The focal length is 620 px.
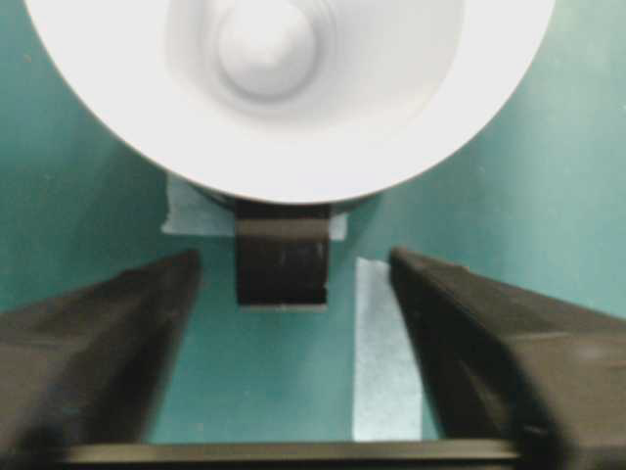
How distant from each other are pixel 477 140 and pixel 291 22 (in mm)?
61

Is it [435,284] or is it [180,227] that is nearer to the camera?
[435,284]

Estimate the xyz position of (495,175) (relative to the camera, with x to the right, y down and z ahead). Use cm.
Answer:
(5.4, -1.5, 17.4)

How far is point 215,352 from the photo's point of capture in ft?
0.557

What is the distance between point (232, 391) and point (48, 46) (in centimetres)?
10.9

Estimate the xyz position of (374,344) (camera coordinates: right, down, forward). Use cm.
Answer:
(2.0, 3.1, 16.9)

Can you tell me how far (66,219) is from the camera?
0.175 meters

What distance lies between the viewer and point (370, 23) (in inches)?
5.74

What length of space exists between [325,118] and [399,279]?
1.64 inches

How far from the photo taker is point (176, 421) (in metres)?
0.168

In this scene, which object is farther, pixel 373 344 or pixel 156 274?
pixel 373 344

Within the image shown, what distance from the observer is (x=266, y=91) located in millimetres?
163

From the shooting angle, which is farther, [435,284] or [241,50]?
[241,50]

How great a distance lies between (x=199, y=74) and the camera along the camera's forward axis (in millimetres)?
155

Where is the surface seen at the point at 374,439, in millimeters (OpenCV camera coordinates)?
(19, 56, 166)

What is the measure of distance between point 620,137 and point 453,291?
98 mm

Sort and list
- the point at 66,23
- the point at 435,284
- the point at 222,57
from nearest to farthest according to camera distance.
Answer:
1. the point at 66,23
2. the point at 435,284
3. the point at 222,57

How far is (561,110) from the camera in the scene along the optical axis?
0.176m

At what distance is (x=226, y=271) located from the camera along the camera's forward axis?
0.567 feet

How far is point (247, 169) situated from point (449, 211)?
3.42 inches

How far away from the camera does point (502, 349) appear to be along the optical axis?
0.282 feet

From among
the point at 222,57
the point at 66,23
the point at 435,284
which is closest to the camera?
the point at 66,23

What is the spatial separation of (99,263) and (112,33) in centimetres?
8.2
